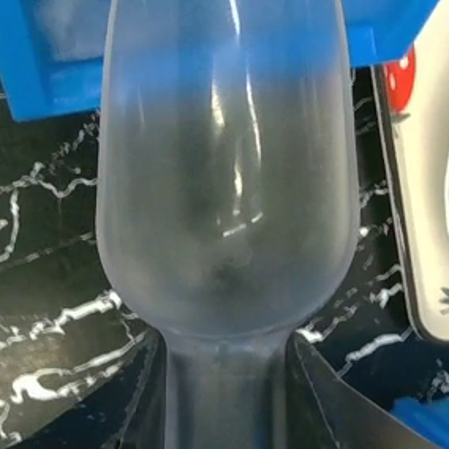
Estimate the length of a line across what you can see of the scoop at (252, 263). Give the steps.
Real size ≈ 5.3 cm
Endpoints: (105, 266), (349, 262)
Size in pixels = √((349 − 105)² + (266 − 262)²) = 244 px
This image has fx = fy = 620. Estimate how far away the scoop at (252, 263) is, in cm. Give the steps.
Depth = focal length × real size ÷ size in pixels = 620 × 5.3 ÷ 244 = 13.5 cm
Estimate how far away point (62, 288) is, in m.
0.357
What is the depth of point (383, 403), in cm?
49.0
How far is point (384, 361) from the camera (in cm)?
47.7
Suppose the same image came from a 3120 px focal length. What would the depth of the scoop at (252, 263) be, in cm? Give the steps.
Depth = focal length × real size ÷ size in pixels = 3120 × 5.3 ÷ 244 = 67.8 cm
